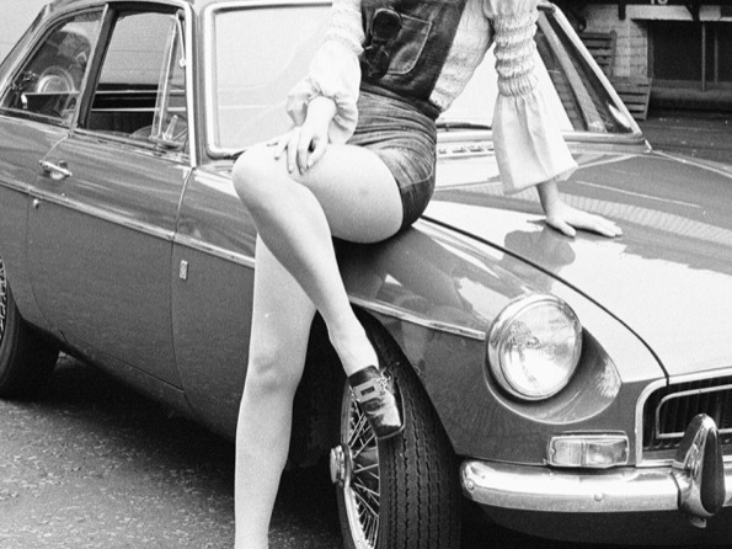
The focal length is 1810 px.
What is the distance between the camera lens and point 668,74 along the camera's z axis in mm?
16269

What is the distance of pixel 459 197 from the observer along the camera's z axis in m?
4.25

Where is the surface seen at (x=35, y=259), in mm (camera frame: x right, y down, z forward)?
(-977, -46, 5384)

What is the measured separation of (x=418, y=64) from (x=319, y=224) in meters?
0.48

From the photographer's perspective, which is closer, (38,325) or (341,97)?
(341,97)

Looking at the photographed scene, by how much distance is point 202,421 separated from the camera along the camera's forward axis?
4555mm

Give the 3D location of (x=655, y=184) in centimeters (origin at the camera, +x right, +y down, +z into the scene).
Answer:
(73, -23, 454)

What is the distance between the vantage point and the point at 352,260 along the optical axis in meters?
3.92

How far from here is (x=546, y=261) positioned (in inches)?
149

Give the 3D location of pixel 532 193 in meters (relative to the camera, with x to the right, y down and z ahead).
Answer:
(0.40, -0.19, 4.31)

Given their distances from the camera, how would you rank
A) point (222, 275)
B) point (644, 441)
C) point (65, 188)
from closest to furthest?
1. point (644, 441)
2. point (222, 275)
3. point (65, 188)

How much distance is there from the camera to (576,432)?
137 inches

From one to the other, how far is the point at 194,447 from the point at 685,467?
2.17 meters

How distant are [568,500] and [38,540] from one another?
1.58 metres

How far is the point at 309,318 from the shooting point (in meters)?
3.78

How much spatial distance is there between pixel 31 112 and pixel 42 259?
0.71 metres

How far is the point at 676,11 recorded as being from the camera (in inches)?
621

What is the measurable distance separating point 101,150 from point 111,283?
469 mm

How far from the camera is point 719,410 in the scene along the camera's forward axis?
3594mm

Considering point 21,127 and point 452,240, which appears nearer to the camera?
point 452,240

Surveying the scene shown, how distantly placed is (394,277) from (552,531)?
2.12 feet

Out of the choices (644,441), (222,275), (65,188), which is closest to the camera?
(644,441)

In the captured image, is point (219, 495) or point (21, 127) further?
point (21, 127)
